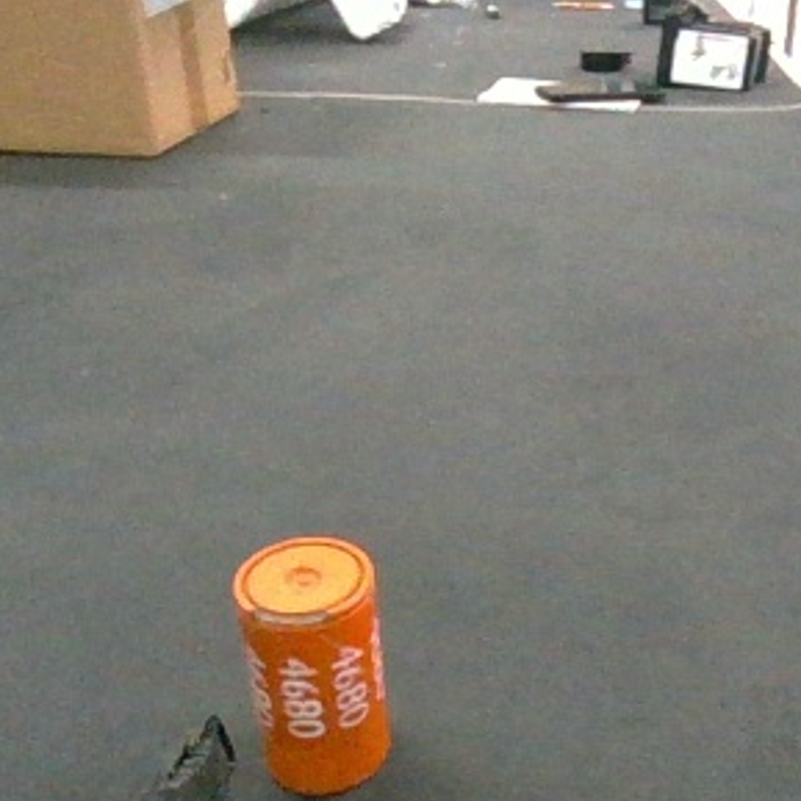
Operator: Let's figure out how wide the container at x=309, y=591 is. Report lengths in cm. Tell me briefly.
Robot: To fit around the container at x=309, y=591, the fingers should spread 4.3 cm.
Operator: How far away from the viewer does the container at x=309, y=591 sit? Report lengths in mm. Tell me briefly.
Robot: Looking through the camera, the container at x=309, y=591 is about 365 mm away.
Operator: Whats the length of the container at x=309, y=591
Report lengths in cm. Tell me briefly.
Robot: End to end, the container at x=309, y=591 spans about 9.1 cm.
